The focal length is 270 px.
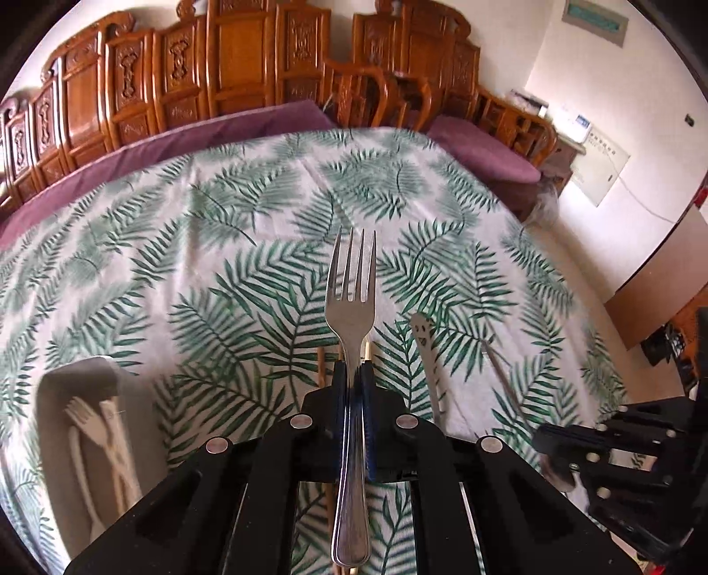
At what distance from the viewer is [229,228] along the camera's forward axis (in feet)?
0.941

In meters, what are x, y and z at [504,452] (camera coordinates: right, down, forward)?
(0.043, 0.043, 0.060)

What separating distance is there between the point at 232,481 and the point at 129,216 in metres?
0.407

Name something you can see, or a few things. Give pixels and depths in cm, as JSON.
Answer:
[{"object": "fork", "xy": [351, 310], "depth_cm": 14.7}]

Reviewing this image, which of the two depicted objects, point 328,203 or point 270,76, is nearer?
point 328,203

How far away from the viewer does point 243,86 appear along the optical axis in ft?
2.394

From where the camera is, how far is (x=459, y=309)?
26.7 cm

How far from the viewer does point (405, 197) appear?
364 millimetres

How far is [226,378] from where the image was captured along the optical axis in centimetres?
19.6

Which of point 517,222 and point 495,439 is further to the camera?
point 517,222

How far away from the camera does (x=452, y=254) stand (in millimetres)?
313

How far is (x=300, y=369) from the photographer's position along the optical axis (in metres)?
0.211

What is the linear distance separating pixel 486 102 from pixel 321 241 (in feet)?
4.436

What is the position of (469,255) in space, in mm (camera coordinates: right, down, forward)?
(144, -57, 317)

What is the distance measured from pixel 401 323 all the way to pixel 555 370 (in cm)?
19.4

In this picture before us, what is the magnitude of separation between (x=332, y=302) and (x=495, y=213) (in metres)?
0.371

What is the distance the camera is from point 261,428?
0.589ft
